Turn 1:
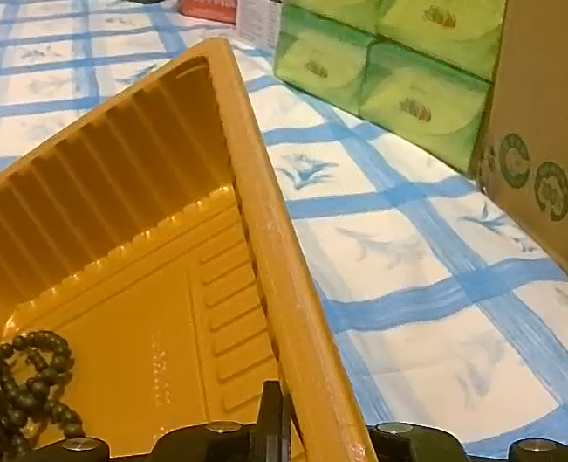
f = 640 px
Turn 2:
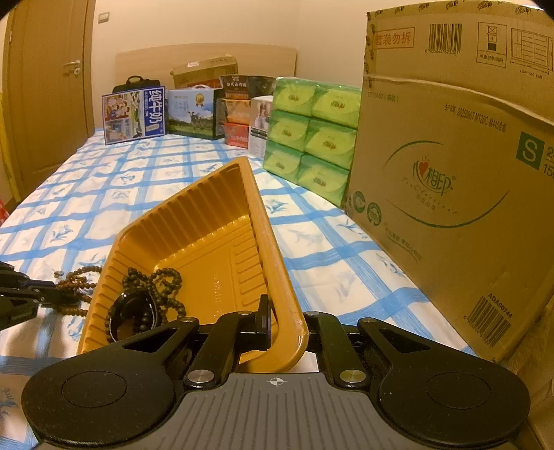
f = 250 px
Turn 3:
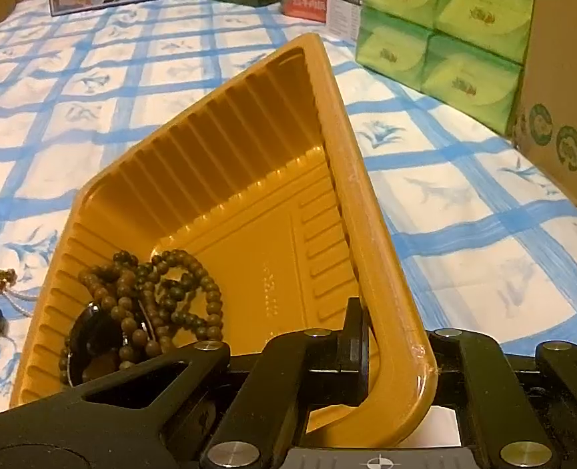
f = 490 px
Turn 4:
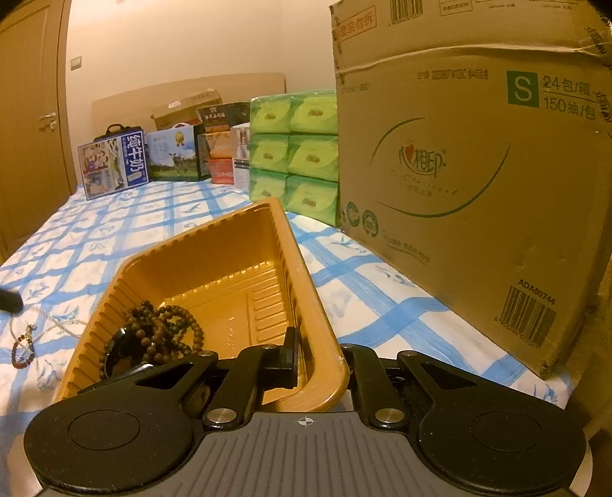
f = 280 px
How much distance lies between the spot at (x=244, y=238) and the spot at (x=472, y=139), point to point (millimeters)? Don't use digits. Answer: two hundred forty-nine millimetres
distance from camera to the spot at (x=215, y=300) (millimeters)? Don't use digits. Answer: two hundred seventy-five millimetres
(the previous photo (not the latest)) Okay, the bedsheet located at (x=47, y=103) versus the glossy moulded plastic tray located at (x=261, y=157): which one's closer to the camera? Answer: the glossy moulded plastic tray
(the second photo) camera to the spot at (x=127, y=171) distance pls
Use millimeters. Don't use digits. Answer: six hundred twenty-eight millimetres
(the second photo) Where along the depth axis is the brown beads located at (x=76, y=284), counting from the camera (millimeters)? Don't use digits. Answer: two hundred seventy-seven millimetres
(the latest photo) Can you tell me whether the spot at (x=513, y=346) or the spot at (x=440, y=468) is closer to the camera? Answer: the spot at (x=440, y=468)
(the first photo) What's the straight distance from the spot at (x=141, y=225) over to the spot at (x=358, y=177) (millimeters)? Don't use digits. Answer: two hundred twenty millimetres
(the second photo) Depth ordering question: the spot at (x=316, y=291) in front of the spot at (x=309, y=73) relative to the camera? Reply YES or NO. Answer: YES
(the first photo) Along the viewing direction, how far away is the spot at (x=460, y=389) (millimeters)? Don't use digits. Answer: three hundred twenty-two millimetres
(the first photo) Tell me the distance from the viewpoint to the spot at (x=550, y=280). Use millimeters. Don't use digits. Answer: three hundred ninety-six millimetres
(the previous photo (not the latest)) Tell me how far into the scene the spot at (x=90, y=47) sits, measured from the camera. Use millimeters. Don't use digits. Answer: seven hundred sixty millimetres
